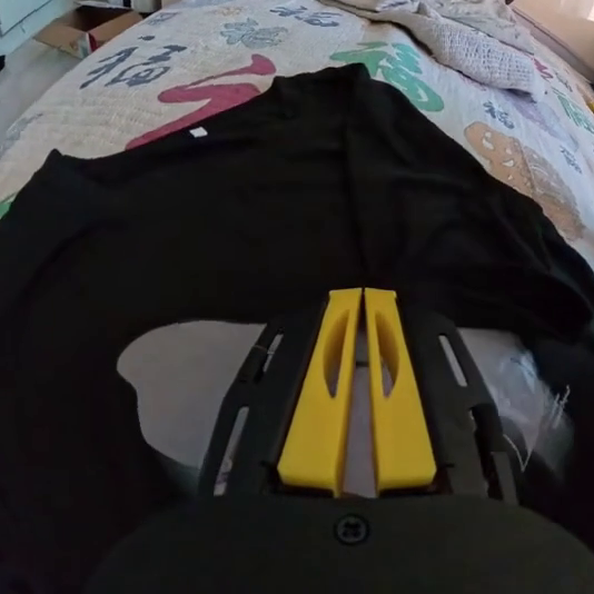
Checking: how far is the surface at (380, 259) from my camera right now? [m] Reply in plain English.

0.194m from the camera.

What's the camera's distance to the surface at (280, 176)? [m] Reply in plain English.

Estimated at 0.212m.

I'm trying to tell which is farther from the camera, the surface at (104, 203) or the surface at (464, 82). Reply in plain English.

The surface at (464, 82).

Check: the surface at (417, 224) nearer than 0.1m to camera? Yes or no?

no

